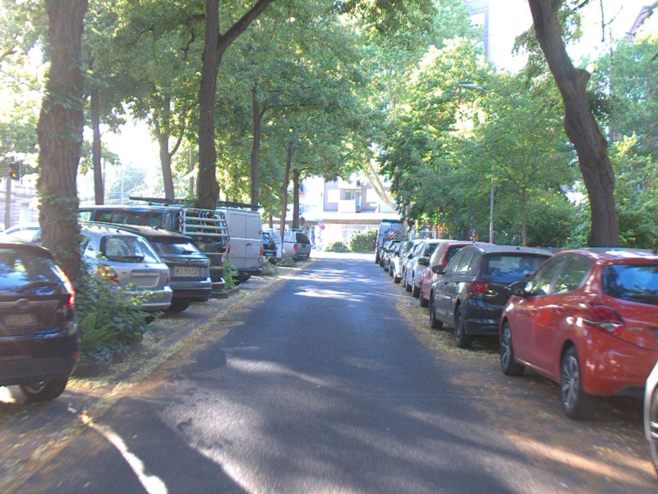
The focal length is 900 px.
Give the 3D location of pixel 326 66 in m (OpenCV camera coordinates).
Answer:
(-0.09, -7.23, 37.89)

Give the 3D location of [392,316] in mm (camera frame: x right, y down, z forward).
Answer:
(1213, 1264, 17372)

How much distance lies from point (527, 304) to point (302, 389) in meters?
2.68

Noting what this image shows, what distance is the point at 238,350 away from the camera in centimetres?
1199

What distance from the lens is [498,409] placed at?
8137 millimetres

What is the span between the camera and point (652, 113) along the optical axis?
6796 centimetres

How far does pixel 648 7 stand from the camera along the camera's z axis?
1231 centimetres

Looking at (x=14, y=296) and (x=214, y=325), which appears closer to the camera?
(x=14, y=296)

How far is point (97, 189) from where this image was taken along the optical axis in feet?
106

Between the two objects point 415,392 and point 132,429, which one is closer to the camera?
point 132,429

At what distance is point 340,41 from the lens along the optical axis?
112 feet

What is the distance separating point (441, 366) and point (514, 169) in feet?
65.7

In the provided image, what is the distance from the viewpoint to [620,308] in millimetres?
7539

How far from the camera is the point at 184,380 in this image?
9.41 meters

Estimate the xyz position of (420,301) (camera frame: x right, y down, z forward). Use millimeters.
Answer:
(2187, 1248, 21650)

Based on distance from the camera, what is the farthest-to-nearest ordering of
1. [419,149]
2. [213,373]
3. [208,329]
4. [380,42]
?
[419,149], [380,42], [208,329], [213,373]

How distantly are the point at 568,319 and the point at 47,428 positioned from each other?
4.64m

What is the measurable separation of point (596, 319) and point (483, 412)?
4.09ft

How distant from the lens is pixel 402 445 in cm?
664

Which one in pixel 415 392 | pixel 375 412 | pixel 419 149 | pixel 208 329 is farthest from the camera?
pixel 419 149

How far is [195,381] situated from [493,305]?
478cm

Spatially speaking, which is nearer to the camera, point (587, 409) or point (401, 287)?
point (587, 409)

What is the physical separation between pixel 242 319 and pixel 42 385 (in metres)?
8.41
